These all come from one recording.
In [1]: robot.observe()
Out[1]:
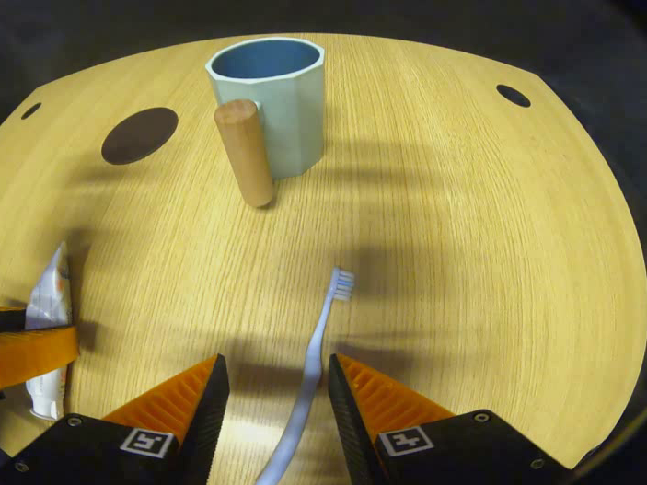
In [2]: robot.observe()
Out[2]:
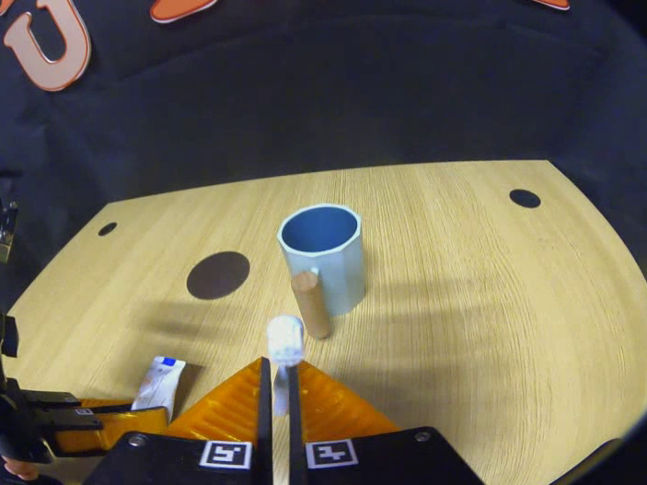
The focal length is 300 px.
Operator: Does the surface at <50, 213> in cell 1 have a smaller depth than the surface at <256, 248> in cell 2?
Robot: yes
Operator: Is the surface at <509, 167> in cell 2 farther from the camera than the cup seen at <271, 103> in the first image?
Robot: yes
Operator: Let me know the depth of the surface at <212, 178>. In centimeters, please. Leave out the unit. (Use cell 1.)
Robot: 23.0
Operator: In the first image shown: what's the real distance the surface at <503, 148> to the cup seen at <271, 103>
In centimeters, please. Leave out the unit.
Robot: 26.0
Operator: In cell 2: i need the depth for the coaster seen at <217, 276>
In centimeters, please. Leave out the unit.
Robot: 37.5
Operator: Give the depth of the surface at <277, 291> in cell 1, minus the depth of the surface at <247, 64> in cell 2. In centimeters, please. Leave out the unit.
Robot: -18.6
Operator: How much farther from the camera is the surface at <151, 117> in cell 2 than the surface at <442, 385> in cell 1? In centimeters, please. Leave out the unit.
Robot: 28.1
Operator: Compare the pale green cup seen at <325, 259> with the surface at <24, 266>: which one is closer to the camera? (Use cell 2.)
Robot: pale green cup seen at <325, 259>
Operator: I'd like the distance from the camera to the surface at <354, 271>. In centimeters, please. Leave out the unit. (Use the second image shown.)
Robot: 26.5
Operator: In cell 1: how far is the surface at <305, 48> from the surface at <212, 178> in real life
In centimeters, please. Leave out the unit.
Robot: 14.1
